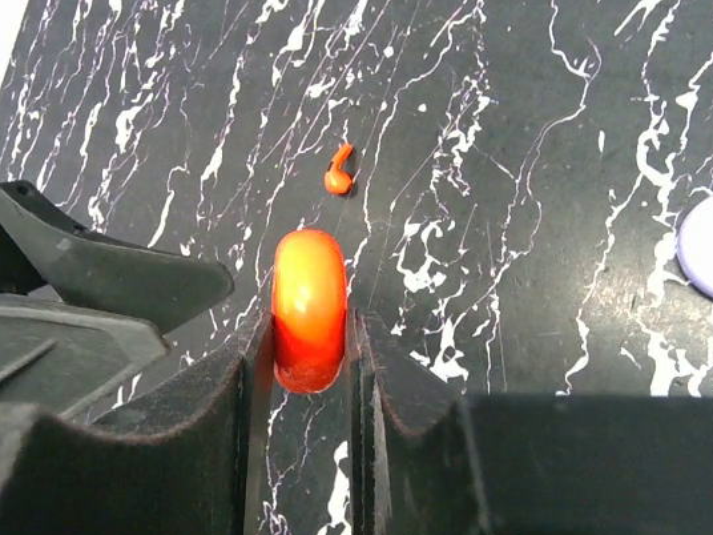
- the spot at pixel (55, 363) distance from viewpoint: 16 cm
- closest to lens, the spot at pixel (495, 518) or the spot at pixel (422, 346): the spot at pixel (495, 518)
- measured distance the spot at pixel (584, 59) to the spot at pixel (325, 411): 24 cm
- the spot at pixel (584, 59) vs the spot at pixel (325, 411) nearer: the spot at pixel (584, 59)
